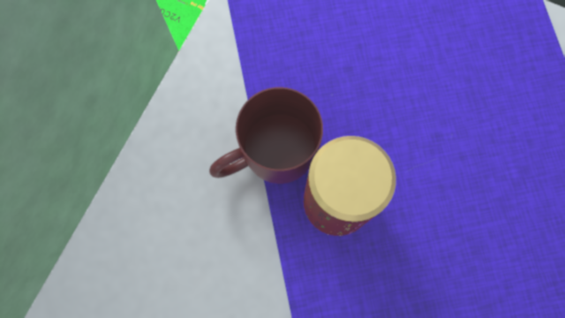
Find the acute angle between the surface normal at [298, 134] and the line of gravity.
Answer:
Around 0°
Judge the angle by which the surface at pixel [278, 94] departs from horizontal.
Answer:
Around 90°
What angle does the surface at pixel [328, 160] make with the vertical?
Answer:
Around 90°
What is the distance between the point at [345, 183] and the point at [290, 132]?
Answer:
Around 14.6 cm
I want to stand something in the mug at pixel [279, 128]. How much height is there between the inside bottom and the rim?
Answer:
Around 6.4 cm
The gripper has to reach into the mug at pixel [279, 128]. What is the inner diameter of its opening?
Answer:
Around 7.4 cm
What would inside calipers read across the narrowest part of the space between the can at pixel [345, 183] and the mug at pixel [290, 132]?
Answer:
Around 0.7 cm
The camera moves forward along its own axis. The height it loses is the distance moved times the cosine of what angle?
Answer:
Around 14°
